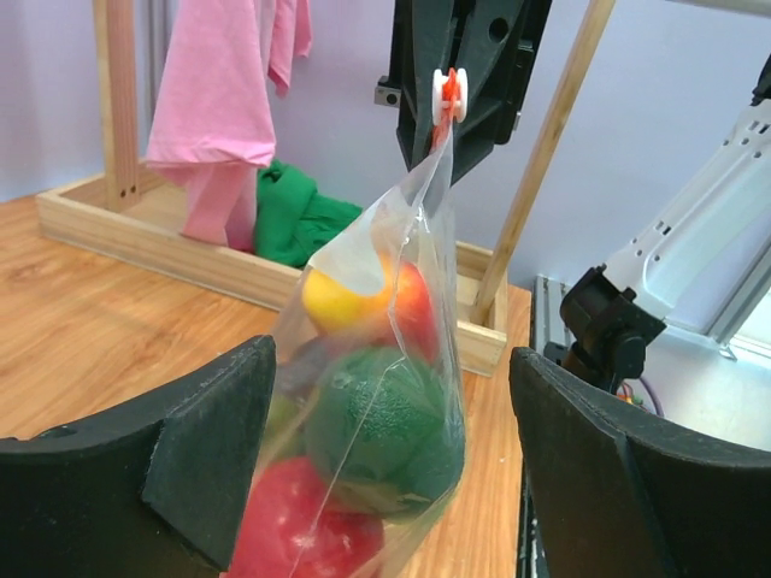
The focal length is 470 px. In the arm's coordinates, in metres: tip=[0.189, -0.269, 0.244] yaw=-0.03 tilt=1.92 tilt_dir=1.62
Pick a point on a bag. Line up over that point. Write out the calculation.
Bag: pixel (363, 452)
Going straight down, the gripper lands at: (390, 351)
Offset right in the image ≈ -0.003 m
Offset up in the image ≈ -0.019 m
Image right, in the arm's axes = (cos(yaw), sin(yaw)) = (cos(-0.03), sin(-0.03)) = (1.000, -0.030)
Image up, in the arm's axes = (-sin(yaw), cos(yaw)) = (0.030, 1.000)
Move = offset right × image right + offset up × image up = -0.003 × (1.000, -0.030) + (-0.019) × (0.030, 1.000) = (-0.004, -0.019) m
New position = tip + move = (0.189, -0.269) + (-0.004, -0.019) = (0.185, -0.288) m
Distance to move = √((-0.004)² + (-0.019)²) = 0.019 m
Lined up before the move (within 0.02 m)? 0.019 < 0.02, so yes
